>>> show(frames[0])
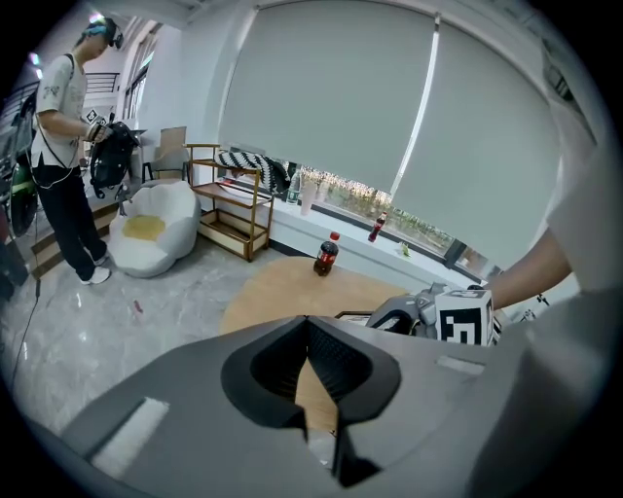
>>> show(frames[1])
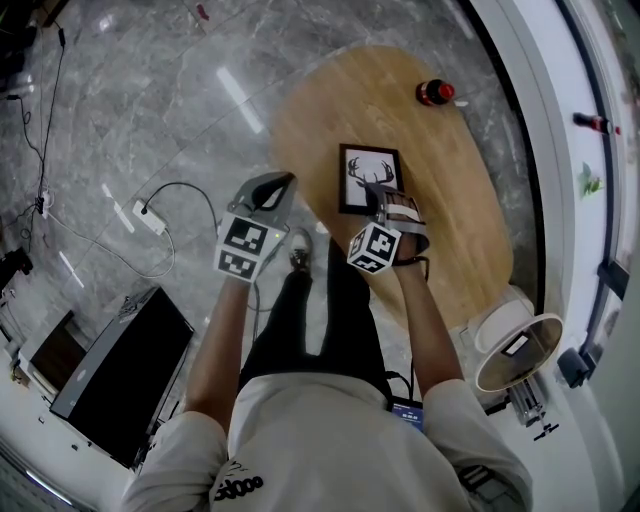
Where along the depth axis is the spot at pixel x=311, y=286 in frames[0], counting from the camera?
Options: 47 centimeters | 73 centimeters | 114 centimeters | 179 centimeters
47 centimeters
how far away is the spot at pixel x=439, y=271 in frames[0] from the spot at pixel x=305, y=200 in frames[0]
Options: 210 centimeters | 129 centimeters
129 centimeters
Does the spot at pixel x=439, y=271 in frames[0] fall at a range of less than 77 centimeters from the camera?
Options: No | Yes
No
